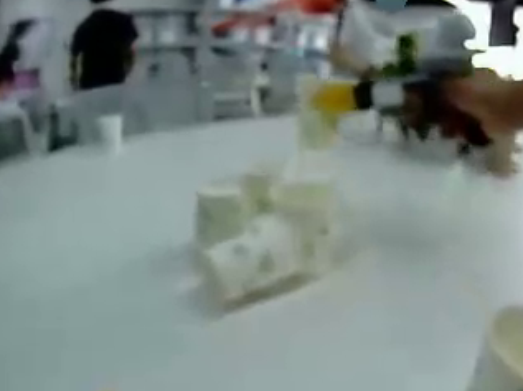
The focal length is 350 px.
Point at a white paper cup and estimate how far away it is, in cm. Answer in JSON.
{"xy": [256, 259], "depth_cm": 31.4}
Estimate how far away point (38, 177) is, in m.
0.62
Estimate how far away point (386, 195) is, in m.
0.60
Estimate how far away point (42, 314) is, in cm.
27.7
